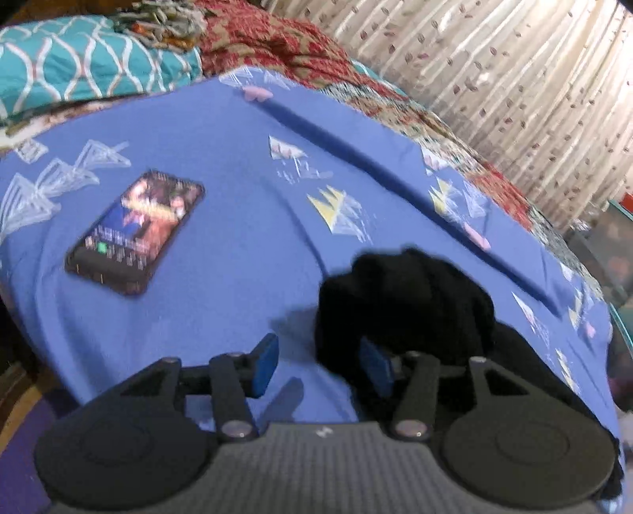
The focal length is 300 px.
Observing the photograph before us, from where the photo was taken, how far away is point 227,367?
90 millimetres

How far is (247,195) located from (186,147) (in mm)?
126

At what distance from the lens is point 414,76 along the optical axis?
1.087 meters

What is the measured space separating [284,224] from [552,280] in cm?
76.5

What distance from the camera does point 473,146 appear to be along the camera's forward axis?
48.01 inches

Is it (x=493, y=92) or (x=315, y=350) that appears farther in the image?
(x=493, y=92)

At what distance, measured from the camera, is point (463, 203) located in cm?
63.3

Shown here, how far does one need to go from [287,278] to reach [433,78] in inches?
51.46

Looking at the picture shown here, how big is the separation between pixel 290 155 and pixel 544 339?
0.640 m

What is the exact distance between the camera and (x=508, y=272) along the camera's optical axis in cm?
61.5

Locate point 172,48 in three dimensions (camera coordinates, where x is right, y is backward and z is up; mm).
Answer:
(-326, -435, 484)

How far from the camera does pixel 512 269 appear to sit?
61.0 cm

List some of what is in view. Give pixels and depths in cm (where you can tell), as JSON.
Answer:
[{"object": "black pants", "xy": [408, 304]}, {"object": "blue bedsheet", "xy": [222, 277], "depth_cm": 23.5}]

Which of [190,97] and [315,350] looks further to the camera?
[190,97]

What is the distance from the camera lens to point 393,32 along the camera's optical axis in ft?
3.230

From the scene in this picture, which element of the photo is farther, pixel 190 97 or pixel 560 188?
pixel 560 188

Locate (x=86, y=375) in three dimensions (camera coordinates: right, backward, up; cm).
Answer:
(-14.6, -13.0, -6.4)

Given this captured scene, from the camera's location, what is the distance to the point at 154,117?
366mm
